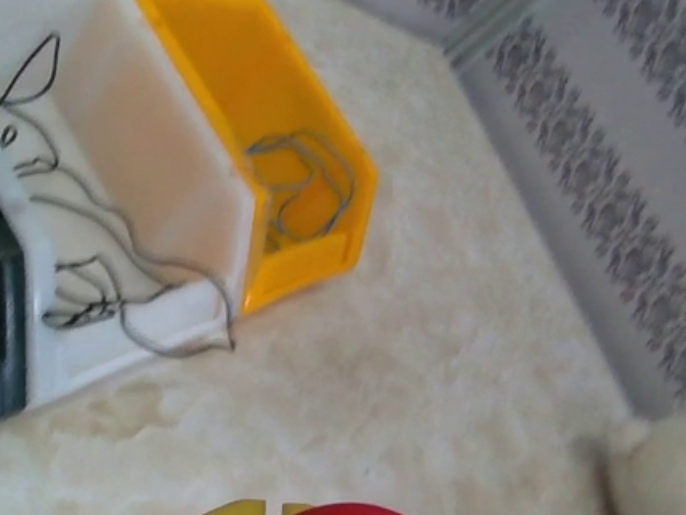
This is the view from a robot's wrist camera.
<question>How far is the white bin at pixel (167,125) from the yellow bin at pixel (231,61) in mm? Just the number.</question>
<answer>115</answer>
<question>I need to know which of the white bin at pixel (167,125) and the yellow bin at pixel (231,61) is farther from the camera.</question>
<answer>yellow bin</answer>
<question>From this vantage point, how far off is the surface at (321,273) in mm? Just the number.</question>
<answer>383</answer>
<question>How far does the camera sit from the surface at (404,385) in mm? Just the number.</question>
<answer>442</answer>
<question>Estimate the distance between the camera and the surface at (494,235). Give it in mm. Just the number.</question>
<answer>685</answer>
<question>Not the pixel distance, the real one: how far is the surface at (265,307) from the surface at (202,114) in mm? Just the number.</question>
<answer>128</answer>
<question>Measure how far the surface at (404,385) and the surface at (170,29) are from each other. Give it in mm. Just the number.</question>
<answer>272</answer>
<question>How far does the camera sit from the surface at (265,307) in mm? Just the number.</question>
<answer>383</answer>
